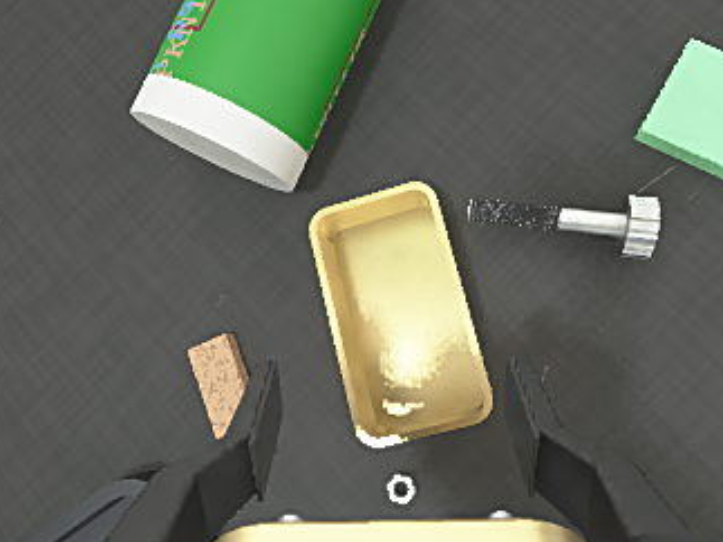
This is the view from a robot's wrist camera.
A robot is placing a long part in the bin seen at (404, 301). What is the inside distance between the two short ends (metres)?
0.087
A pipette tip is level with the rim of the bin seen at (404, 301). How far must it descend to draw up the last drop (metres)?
0.027
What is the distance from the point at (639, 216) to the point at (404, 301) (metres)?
0.097
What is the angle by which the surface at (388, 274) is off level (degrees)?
0
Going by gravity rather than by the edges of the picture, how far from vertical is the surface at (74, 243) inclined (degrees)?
90
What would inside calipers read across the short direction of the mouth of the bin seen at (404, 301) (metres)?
0.046
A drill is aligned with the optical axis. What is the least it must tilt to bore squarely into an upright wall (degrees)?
76
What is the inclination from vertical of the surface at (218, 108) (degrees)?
68
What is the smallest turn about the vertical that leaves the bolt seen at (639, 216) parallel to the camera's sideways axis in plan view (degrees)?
9
